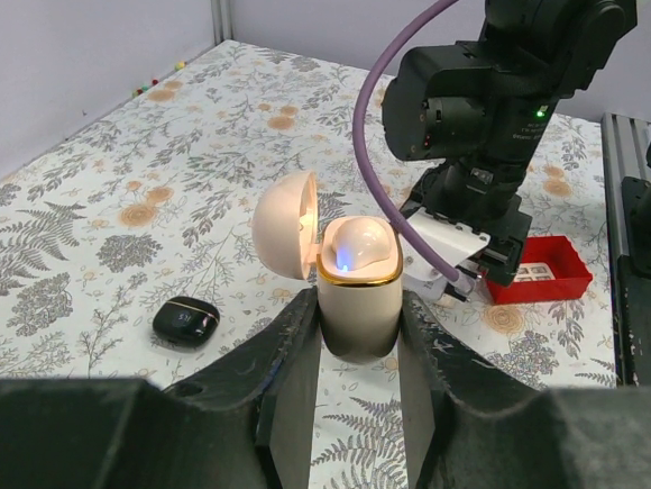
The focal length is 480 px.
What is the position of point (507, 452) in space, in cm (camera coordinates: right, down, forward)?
(1.7, 2.0, 4.4)

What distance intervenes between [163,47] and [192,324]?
0.594 metres

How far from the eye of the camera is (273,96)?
78.8 centimetres

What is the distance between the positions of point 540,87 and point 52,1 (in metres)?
0.608

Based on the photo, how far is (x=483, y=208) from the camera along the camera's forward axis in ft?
1.216

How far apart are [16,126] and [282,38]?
1.657ft

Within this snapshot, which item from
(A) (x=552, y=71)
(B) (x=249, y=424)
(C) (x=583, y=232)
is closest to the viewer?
(B) (x=249, y=424)

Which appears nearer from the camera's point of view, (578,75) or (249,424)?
(249,424)

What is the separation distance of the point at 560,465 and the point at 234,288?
1.527 ft

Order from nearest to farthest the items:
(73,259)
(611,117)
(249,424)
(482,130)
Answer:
(249,424)
(482,130)
(73,259)
(611,117)

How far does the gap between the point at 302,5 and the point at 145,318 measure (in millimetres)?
675

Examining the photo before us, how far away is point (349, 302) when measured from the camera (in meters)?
0.118

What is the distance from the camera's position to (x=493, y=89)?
0.301 meters

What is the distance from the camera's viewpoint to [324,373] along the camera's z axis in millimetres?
418

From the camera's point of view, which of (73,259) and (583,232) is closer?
(73,259)

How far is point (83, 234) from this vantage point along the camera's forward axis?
537 mm

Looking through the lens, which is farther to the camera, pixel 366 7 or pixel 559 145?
pixel 366 7

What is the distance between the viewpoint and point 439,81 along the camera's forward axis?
11.15 inches

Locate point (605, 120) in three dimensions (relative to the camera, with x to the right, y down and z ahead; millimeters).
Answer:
(478, -211, 780)

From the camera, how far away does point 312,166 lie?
2.109 ft

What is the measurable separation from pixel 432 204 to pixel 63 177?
0.464 metres

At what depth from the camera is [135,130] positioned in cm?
69.4

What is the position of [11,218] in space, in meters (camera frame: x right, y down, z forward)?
(-0.341, -0.028, 0.552)
